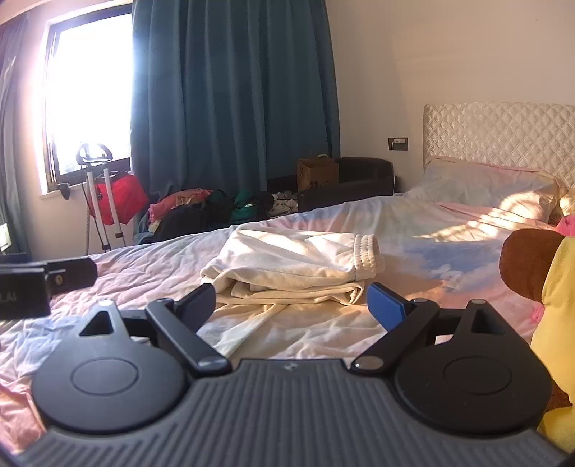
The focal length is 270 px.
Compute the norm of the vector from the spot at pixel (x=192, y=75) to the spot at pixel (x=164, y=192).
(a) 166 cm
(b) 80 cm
(b)
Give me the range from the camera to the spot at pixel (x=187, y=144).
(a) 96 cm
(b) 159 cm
(b)
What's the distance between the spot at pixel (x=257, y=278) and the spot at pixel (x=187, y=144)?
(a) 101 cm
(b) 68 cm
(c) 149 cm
(c)
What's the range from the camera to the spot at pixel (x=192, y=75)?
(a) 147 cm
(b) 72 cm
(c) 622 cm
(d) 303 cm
(a)
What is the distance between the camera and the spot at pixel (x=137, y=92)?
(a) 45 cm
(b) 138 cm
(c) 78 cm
(b)
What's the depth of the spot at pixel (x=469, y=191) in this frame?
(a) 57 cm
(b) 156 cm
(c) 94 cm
(c)
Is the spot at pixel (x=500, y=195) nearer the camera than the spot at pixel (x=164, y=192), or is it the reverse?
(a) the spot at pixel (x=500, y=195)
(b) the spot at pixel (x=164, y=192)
(a)
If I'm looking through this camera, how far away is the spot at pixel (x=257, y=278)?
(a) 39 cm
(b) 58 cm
(a)
